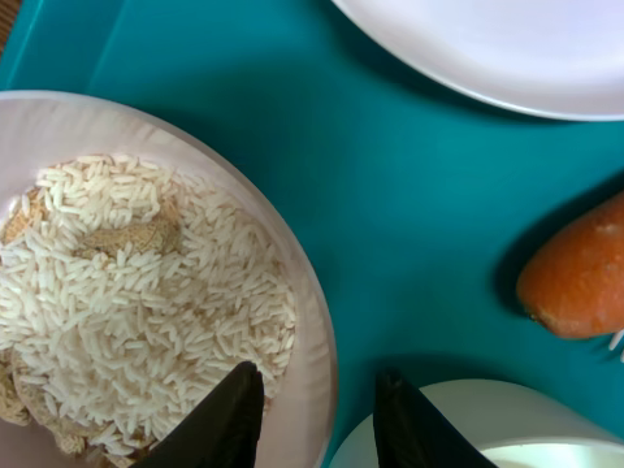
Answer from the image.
From the fingertips, the nearer of the rice at <131, 326> and the plate at <557, 59> is the rice.
